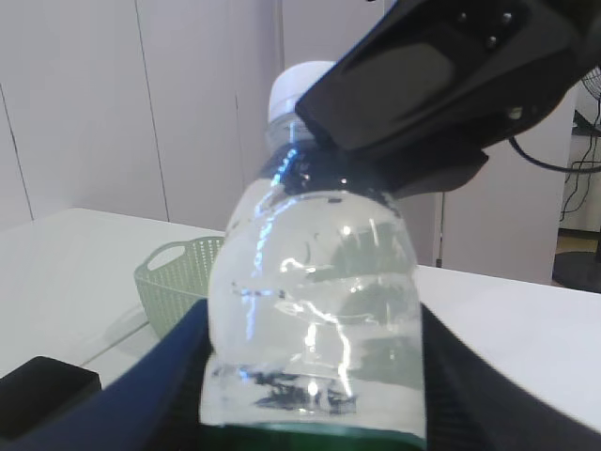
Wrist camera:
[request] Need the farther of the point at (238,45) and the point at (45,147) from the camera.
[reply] The point at (238,45) lies farther out.
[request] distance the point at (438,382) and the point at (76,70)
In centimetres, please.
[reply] roughly 121.3 centimetres
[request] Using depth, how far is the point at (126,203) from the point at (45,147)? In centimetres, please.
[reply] Estimated: 27.2 centimetres.
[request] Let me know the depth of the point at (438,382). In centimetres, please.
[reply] Close to 8.7 centimetres.
